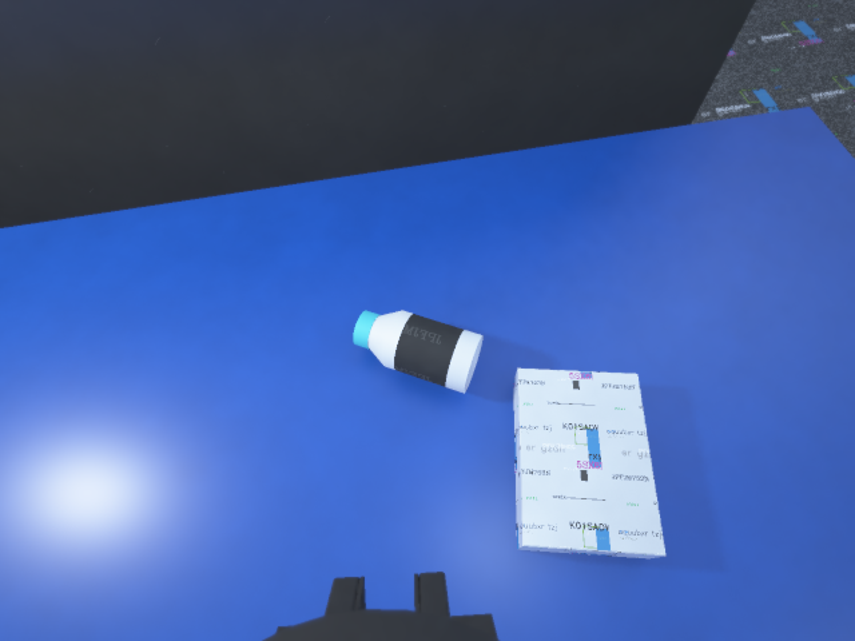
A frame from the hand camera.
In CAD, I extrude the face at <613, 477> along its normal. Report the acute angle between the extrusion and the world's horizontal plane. 90°
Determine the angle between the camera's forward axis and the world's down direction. 29°
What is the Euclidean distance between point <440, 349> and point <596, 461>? 14 centimetres
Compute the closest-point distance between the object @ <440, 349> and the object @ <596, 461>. 3 centimetres
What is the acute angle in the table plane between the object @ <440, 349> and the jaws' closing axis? 24°
